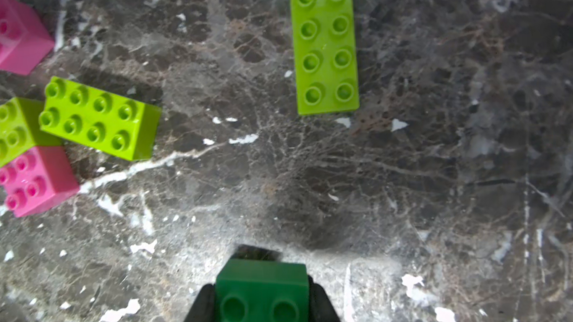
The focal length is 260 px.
To place the long lime green brick at pixel (97, 119) at the small pink cube at pixel (8, 30), the robot would have to move it horizontally to the left in the image.
In this shot, the vertical image direction of the small pink cube at pixel (8, 30) with respect to the long lime green brick at pixel (97, 119) is up.
